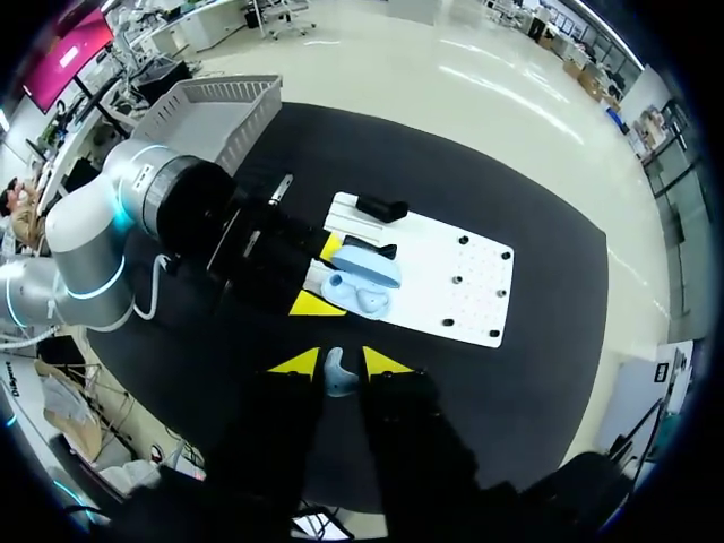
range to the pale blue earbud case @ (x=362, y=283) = 15.8 cm
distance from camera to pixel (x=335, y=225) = 32.6 cm
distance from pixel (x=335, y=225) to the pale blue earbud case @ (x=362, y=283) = 18.3 cm
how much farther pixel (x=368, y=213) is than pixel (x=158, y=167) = 20.0 cm
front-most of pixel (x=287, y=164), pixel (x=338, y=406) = pixel (x=338, y=406)
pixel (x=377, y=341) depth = 29.3 cm
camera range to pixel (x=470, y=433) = 25.6 cm
